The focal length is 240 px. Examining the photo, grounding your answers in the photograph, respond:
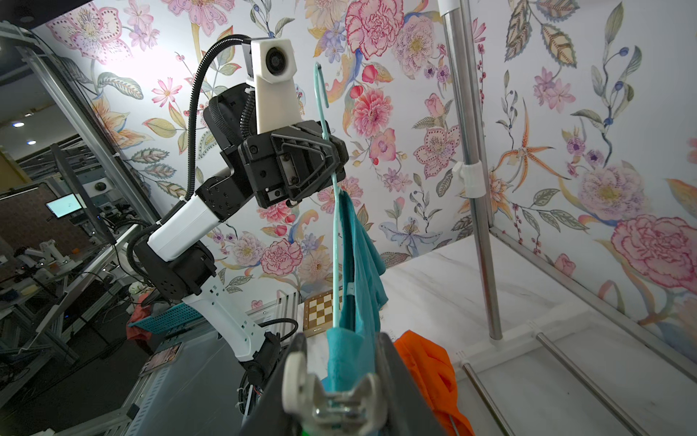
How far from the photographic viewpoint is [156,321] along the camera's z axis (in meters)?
0.978

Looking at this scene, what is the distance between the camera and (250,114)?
27.5 centimetres

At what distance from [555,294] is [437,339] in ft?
0.965

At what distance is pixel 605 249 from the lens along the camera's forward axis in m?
0.532

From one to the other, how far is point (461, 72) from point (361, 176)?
506mm

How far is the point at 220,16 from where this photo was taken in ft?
1.950

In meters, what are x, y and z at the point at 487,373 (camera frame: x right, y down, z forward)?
(0.280, 0.292, 0.513)

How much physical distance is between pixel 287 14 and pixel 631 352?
99.5cm

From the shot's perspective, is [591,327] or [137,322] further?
[137,322]

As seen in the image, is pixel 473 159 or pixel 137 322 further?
pixel 137 322

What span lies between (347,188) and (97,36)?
74.5 centimetres

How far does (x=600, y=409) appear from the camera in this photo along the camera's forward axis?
1.383 feet

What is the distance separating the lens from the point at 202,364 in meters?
0.807

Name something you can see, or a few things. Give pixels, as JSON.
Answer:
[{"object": "teal fabric", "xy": [350, 355]}, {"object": "hanger wire", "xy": [335, 246]}]

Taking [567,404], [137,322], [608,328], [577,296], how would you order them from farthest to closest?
1. [137,322]
2. [577,296]
3. [608,328]
4. [567,404]

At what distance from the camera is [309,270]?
36.56 inches

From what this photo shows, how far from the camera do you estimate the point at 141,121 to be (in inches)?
25.90

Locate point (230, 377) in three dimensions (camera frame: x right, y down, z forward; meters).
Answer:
(-0.349, 0.437, 0.724)
